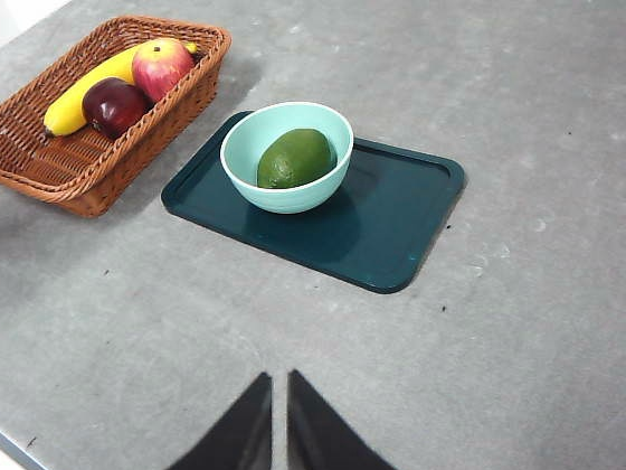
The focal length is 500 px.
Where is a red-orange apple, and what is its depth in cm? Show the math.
Pixel: (162, 66)
Endpoints: (138, 86), (182, 43)
Size in pixels = sqrt((182 - 138)^2 + (86 - 43)^2) = 62 px
Real size ≈ 6.9 cm
Depth = focal length * real size / size in pixels = 500 * 6.9 / 62 = 55.6 cm
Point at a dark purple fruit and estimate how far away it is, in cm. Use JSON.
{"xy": [111, 104], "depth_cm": 53.2}
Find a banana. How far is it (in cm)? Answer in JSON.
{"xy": [79, 95], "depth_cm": 57.0}
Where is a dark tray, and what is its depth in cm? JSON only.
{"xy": [391, 212], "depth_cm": 46.0}
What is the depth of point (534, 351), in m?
0.364
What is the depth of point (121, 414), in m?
0.383
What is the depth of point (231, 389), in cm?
38.1
